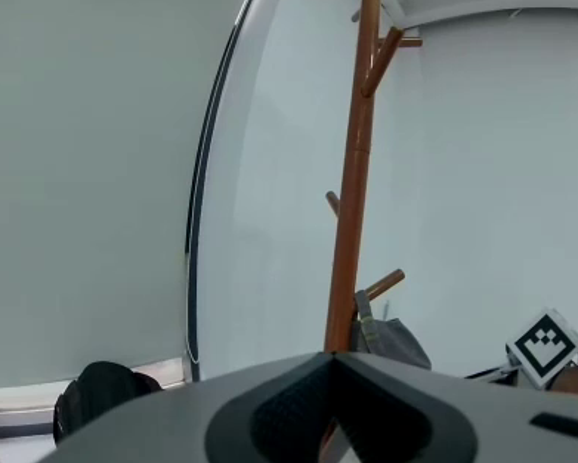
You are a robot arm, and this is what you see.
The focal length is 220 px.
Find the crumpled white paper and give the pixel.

I'd need a view that shows the crumpled white paper, and this one doesn't.

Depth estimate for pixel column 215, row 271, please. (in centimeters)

about 61.0 cm

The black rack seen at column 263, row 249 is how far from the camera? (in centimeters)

No black rack in view, so I can't say.

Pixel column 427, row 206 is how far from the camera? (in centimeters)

about 103.9 cm

